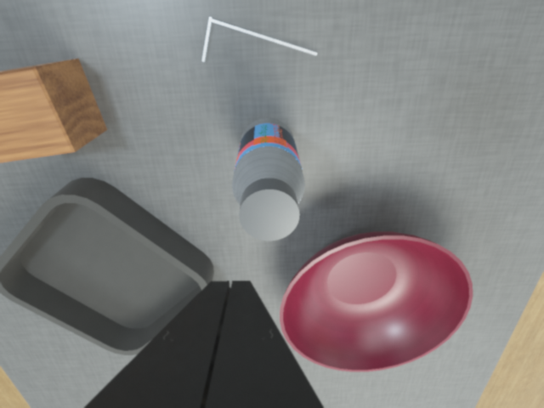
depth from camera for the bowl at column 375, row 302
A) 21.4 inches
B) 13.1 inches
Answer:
B
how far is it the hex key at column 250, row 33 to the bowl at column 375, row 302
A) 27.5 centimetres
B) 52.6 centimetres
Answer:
A
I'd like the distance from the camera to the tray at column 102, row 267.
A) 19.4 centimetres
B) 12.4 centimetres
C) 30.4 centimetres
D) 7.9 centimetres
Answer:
C
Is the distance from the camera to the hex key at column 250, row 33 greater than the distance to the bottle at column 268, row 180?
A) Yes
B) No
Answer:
A
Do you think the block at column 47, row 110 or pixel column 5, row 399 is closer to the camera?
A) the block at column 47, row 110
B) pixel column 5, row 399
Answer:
A
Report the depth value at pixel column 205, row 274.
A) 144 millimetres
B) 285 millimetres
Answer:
B
